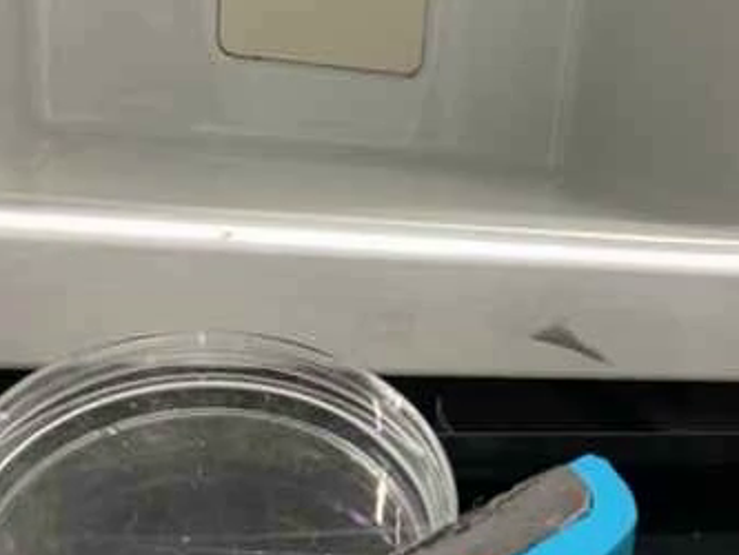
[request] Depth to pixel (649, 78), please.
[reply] Approximately 17.5in.
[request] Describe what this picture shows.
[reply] A clear round dish sits on a dark surface in front of a pale grey panel, with a blue and grey gripper tip at the bottom edge.
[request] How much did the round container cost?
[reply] Can't tell from the photo.
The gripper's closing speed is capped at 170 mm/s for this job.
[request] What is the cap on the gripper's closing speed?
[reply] 170 mm/s.
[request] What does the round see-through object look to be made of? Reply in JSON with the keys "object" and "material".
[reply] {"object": "round see-through dish", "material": "clear plastic or glass"}
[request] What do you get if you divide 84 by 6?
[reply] Dividing 84 by 6 gives 14.
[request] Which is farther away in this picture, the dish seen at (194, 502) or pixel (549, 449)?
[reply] Pixel (549, 449), it's more distant.
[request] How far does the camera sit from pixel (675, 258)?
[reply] 10.5in, roughly.
